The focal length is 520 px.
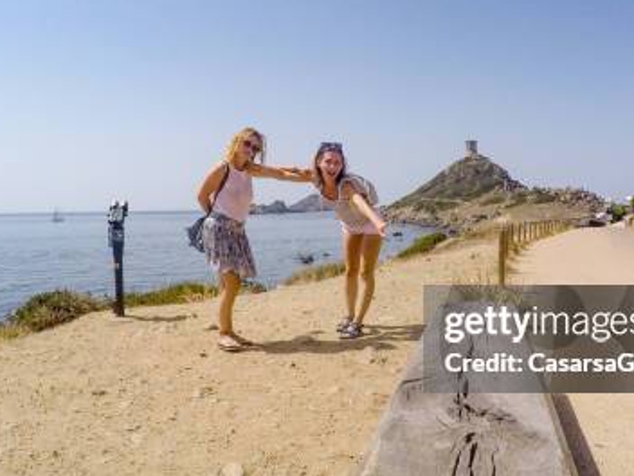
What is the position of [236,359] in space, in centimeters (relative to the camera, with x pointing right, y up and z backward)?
(-88, -132, -586)

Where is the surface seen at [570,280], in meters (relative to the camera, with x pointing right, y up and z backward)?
(4.65, -0.76, -9.58)

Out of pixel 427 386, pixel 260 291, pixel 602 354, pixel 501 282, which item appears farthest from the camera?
pixel 260 291

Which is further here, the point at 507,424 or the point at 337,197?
the point at 337,197

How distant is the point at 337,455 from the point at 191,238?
3730 mm

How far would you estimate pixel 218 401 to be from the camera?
15.2ft

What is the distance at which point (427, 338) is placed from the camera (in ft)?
12.1

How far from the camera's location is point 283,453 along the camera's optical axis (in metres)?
3.61

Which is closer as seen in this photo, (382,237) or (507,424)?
(507,424)

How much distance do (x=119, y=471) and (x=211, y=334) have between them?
3.56 meters

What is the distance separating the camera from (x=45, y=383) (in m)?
5.37

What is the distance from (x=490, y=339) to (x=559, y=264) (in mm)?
9780

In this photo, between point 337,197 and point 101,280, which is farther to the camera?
point 101,280

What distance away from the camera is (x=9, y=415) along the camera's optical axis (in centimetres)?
452

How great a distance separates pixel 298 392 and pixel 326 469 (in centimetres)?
139

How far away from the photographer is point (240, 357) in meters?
5.92

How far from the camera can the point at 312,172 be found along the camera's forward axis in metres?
6.07

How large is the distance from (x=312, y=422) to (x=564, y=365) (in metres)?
2.72

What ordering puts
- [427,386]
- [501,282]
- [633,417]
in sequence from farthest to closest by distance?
[501,282] > [633,417] > [427,386]

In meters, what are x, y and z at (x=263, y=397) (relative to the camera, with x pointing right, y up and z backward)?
(-0.46, -1.38, -4.67)

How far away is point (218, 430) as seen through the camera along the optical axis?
13.2 ft

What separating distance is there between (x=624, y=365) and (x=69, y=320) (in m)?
8.36

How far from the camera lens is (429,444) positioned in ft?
7.30
